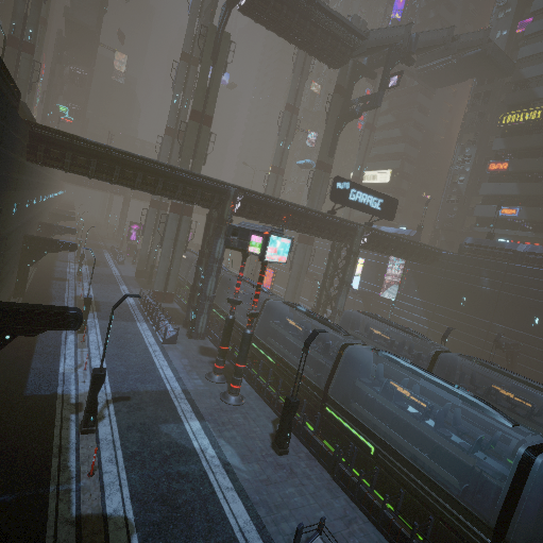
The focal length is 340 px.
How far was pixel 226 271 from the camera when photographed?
32539 millimetres

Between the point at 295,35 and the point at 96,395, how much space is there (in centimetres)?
3369

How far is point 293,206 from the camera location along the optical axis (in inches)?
1165

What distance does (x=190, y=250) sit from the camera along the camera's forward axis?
139 feet

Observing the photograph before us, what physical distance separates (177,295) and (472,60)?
4878cm

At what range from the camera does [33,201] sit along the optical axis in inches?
1177

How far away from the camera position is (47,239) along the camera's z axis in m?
26.4

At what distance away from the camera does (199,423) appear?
16.0 metres

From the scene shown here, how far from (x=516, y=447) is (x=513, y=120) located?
43145 mm

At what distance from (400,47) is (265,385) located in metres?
38.4

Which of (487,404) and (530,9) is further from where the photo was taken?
(530,9)

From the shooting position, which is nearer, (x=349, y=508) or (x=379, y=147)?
(x=349, y=508)

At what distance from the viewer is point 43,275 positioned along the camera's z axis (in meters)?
34.1

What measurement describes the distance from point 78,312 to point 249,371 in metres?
11.7

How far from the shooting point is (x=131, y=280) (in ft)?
136

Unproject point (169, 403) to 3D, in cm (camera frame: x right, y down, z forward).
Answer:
(-504, 648, 1702)

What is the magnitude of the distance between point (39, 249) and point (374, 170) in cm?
5670

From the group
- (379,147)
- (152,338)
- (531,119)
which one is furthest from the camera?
(379,147)

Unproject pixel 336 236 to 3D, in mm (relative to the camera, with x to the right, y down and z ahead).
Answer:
(5914, -3250, 30922)

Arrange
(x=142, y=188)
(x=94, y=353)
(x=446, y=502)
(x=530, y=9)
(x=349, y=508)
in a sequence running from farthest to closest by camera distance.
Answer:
(x=530, y=9), (x=142, y=188), (x=94, y=353), (x=349, y=508), (x=446, y=502)

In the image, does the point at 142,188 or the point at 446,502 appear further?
the point at 142,188

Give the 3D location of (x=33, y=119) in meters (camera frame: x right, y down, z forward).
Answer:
(-16.21, -10.38, 22.82)

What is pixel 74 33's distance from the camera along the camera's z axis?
210 feet
